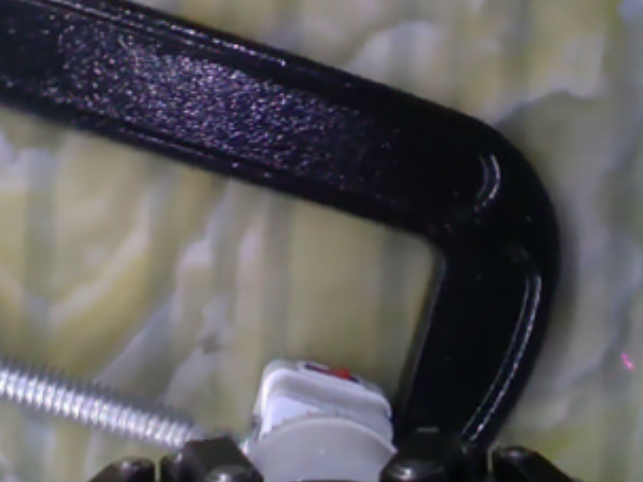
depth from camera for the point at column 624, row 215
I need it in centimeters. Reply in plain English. 33.1cm or so.
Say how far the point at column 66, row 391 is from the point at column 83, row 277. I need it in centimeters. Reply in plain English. 3.9cm
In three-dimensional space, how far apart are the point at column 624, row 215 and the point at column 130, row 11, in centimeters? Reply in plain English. ~18.1cm
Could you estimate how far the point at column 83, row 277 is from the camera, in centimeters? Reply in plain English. Around 32.2cm.
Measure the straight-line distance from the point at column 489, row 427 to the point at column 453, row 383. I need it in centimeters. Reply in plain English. Roughly 1.9cm.
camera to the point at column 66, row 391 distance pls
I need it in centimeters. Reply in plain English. Its depth is about 30.5cm.
